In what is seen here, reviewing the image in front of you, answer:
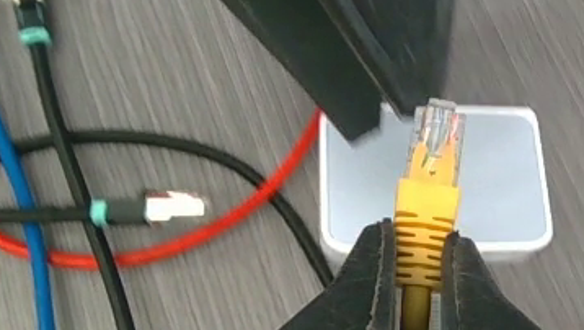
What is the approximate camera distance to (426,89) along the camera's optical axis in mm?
170

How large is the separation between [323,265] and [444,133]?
18.2 centimetres

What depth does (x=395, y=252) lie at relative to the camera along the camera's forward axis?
0.13m

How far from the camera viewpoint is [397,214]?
141 millimetres

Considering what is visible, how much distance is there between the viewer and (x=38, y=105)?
1.134 feet

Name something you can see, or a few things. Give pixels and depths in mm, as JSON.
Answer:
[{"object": "yellow plug", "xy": [429, 169], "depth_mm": 141}, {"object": "white switch", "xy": [499, 191], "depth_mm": 309}]

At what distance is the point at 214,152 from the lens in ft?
1.09

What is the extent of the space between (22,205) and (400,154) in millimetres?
158

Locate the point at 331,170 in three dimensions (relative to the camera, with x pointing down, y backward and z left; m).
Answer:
(0.002, -0.311, -0.018)

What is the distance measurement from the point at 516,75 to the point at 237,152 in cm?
14.9

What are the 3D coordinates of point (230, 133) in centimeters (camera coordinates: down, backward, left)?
(-1.5, -34.2, 2.7)

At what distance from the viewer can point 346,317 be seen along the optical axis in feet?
0.31

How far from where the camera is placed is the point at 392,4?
167mm

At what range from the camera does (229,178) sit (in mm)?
334

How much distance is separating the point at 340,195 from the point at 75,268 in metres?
0.11

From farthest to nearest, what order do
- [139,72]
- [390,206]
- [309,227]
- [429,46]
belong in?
[139,72], [309,227], [390,206], [429,46]

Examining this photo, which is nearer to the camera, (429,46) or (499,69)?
(429,46)

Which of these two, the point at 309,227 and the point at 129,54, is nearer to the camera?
the point at 309,227
